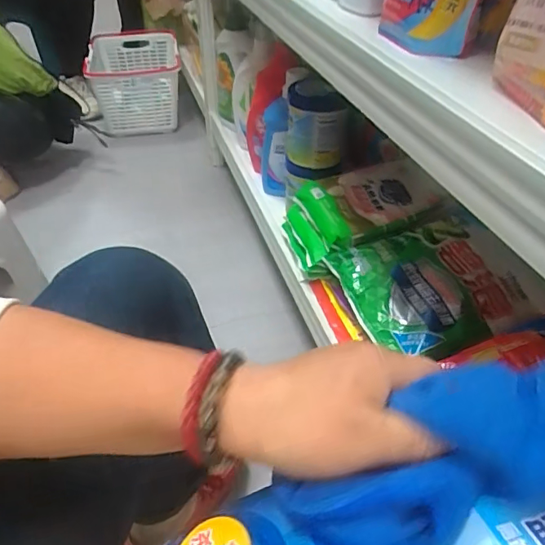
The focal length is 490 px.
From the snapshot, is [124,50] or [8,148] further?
[124,50]

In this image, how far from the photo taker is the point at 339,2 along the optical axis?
636mm

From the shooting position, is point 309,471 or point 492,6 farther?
point 492,6

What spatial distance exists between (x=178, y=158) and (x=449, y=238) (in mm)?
1026

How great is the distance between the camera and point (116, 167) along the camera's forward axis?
1.509m

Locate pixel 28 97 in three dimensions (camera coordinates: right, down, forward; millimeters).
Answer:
(-651, -466, 1312)

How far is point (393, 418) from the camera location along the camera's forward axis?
0.232 m

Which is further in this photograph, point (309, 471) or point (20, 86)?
point (20, 86)

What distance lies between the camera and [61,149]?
166.7cm

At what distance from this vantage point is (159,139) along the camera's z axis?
1695 millimetres

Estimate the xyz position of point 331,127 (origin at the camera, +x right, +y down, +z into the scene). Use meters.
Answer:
(0.107, -0.261, 0.889)

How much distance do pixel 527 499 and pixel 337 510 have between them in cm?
8.6

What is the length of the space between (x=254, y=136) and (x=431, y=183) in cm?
46.0

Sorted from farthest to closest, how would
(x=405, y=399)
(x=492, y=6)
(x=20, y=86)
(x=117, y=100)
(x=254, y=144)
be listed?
(x=117, y=100) > (x=20, y=86) > (x=254, y=144) > (x=492, y=6) > (x=405, y=399)

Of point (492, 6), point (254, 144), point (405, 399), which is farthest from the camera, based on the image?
point (254, 144)

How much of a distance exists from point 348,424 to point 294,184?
778 millimetres

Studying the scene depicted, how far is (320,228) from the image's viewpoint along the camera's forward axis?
849 mm

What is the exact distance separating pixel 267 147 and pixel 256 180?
11.4 cm

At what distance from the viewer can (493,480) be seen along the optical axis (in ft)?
0.746

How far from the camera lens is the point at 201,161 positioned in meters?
1.518

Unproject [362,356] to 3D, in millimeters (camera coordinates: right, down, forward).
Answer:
(45, 43, 248)

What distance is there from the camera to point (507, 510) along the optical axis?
8.80 inches

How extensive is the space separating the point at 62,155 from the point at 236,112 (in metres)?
0.729
